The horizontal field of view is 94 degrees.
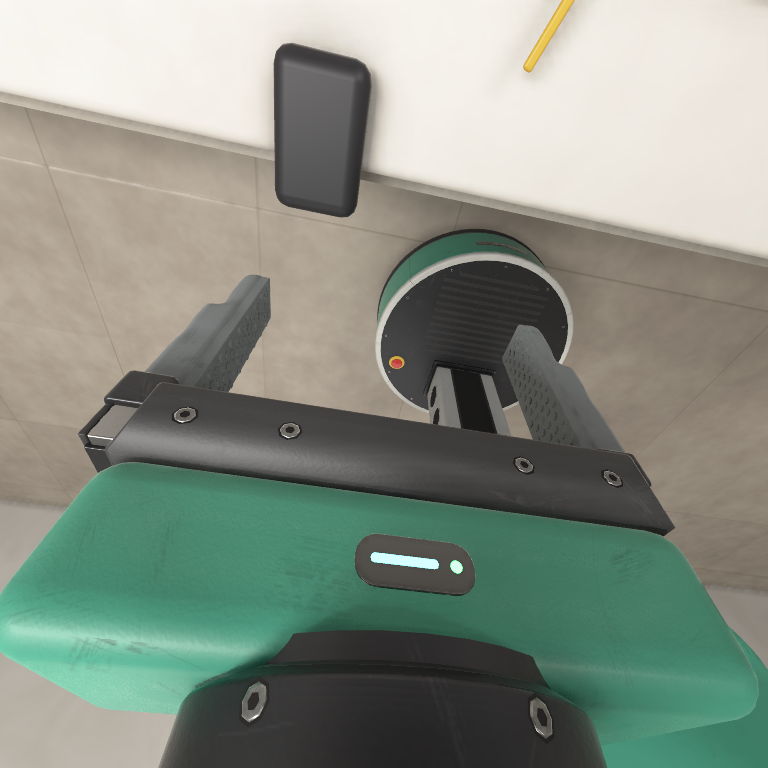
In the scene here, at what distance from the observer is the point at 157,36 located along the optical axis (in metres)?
0.288

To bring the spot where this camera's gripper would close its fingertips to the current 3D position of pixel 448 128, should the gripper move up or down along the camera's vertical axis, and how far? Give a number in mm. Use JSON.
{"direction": "up", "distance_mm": 202}

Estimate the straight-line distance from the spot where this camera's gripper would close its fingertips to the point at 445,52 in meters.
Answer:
0.275

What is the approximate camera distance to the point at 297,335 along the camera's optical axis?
4.464 ft

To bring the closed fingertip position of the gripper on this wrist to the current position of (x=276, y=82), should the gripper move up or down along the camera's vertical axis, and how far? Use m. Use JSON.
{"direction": "up", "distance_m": 0.212}

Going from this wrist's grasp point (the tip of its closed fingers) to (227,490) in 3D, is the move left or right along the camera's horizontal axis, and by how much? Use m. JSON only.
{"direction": "left", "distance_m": 0.031}

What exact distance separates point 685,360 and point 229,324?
1.756 metres

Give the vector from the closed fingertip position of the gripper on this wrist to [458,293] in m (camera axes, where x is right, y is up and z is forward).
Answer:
(0.194, 0.212, 0.781)

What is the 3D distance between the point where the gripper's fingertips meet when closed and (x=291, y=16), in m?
0.294

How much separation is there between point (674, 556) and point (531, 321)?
1009mm

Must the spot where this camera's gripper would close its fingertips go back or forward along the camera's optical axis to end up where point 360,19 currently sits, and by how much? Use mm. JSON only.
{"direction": "forward", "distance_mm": 115}

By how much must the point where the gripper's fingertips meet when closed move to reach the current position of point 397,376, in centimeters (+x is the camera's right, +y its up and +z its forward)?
(3.8, -0.5, 96.6)

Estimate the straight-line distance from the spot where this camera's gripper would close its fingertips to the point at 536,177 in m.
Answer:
0.286

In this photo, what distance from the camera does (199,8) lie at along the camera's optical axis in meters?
0.277

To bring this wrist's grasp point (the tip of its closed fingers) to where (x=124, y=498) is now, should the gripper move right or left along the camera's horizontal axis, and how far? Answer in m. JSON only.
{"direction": "left", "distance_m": 0.045}

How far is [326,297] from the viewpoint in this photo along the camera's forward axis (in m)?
1.256

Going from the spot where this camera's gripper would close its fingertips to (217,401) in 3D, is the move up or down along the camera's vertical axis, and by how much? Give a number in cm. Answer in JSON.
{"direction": "down", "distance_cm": 3.3}

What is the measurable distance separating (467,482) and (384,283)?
3.941 ft

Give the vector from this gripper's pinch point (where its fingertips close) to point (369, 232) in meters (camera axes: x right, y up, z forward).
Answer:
(-0.050, 0.445, 0.948)

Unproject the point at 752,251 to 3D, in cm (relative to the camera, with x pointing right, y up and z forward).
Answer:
(39.7, 14.3, 38.1)
